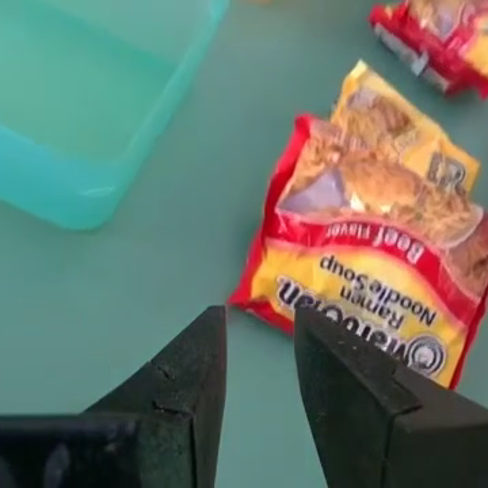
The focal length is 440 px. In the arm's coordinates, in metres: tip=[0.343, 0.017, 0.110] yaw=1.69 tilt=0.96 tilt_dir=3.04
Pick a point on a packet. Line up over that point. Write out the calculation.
Packet: at (378, 251)
Where the gripper would land: (170, 420)
Offset right in the image ≈ 0.092 m
Offset up in the image ≈ 0.079 m
Image right, in the arm's axes = (cos(yaw), sin(yaw)) = (cos(1.69), sin(1.69)) = (-0.119, 0.993)
Image up, in the arm's axes = (-sin(yaw), cos(yaw)) = (-0.993, -0.119)
Move = offset right × image right + offset up × image up = 0.092 × (-0.119, 0.993) + 0.079 × (-0.993, -0.119) = (-0.089, 0.082) m
Goal = tip + move = (0.343, 0.017) + (-0.089, 0.082) = (0.254, 0.099) m
Distance to move = √((-0.089)² + 0.082²) = 0.121 m
Already lined up (within 0.02 m)? 0.121 ≥ 0.02, so no
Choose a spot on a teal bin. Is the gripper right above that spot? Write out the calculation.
Teal bin: at (21, 92)
Where the gripper would land: (170, 420)
Offset right in the image ≈ -0.107 m
Offset up in the image ≈ 0.180 m
Image right, in the arm's axes = (cos(yaw), sin(yaw)) = (cos(1.69), sin(1.69)) = (-0.119, 0.993)
Image up, in the arm's axes = (-sin(yaw), cos(yaw)) = (-0.993, -0.119)
Move = offset right × image right + offset up × image up = -0.107 × (-0.119, 0.993) + 0.180 × (-0.993, -0.119) = (-0.166, -0.128) m
Goal = tip + move = (0.343, 0.017) + (-0.166, -0.128) = (0.177, -0.111) m
Distance to move = √((-0.166)² + (-0.128)²) = 0.210 m
Lined up (within 0.02 m)? 0.210 ≥ 0.02, so no
